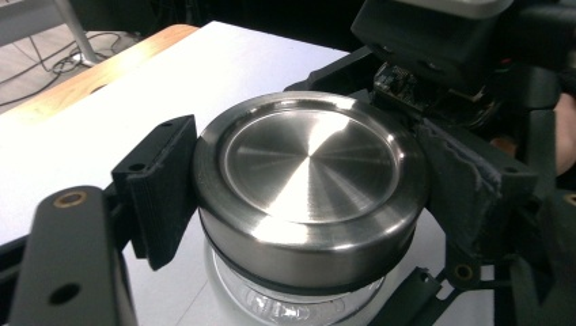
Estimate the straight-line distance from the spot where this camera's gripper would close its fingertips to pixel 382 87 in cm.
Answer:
4.7

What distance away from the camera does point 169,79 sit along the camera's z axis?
42.5 centimetres

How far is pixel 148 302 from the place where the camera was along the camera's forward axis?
22.0 centimetres

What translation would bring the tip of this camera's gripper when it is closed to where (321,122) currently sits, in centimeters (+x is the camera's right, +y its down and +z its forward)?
(0.8, -1.0, 0.3)

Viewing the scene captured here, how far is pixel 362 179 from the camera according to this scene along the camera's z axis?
0.303ft

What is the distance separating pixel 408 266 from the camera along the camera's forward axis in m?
0.24

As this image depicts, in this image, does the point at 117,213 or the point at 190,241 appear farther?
the point at 190,241

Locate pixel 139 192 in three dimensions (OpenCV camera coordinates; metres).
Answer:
(-0.036, 0.007, 0.072)

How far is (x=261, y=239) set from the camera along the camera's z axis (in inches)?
3.04

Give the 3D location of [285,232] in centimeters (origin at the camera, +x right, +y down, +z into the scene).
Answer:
(-0.1, 1.9, 7.8)

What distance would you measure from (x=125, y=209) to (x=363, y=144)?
76 mm

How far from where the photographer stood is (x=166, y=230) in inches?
3.09

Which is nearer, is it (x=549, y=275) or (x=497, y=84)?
(x=549, y=275)

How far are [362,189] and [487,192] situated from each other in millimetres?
32

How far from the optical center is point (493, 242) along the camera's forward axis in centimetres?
7.6

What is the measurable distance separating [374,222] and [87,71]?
544 mm

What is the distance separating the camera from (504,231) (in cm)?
7.5

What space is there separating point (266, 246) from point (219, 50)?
0.46 meters

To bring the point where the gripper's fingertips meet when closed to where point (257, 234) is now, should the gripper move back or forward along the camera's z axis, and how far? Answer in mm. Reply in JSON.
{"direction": "back", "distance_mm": 29}

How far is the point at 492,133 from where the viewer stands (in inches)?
4.36

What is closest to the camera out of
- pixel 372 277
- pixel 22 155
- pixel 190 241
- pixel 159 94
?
pixel 372 277

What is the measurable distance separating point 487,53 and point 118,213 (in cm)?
11.0

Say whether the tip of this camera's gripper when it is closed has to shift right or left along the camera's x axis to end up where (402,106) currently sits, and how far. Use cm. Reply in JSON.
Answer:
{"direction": "right", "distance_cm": 4.2}

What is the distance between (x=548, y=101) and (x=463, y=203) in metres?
0.05

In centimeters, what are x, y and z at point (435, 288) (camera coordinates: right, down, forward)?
(4.9, 4.2, 9.8)

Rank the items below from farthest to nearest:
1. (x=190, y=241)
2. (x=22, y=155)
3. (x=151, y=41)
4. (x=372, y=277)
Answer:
(x=151, y=41), (x=22, y=155), (x=190, y=241), (x=372, y=277)
